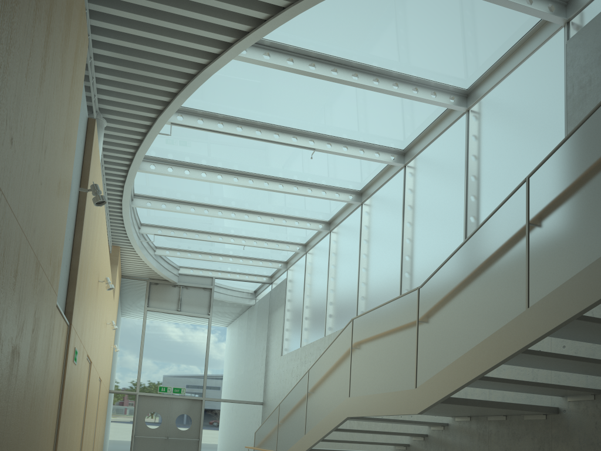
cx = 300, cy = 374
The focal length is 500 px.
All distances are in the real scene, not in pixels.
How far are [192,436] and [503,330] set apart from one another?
508 inches

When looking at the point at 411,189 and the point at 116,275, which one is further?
the point at 116,275

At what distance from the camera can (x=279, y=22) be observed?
201 inches

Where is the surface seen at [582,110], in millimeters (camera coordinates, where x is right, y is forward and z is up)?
(2912, 5149, 2732)

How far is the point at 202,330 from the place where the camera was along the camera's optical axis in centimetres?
1584

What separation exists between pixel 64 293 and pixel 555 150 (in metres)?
4.12

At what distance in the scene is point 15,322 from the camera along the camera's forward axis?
248 centimetres

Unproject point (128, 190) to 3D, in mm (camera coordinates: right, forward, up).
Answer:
(-3114, 9015, 3330)

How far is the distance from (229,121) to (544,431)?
632 cm

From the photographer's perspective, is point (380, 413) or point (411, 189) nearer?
point (380, 413)

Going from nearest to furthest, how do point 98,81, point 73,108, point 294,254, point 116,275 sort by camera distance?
point 73,108, point 98,81, point 116,275, point 294,254

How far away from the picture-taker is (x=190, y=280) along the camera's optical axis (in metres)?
15.9

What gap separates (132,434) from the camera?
48.6 ft

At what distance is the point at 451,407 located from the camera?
506cm

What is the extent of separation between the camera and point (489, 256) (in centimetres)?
396

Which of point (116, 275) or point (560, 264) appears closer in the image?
point (560, 264)

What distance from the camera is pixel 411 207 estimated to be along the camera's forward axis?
27.4 feet

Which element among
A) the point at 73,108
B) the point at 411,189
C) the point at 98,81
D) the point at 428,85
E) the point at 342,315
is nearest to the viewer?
the point at 73,108

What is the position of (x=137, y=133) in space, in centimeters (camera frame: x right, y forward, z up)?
(-238, 729, 352)

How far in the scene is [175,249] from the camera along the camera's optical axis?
1401cm

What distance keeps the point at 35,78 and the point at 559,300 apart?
10.5 ft

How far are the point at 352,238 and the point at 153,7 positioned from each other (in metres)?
6.28

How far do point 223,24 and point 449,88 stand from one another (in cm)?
341
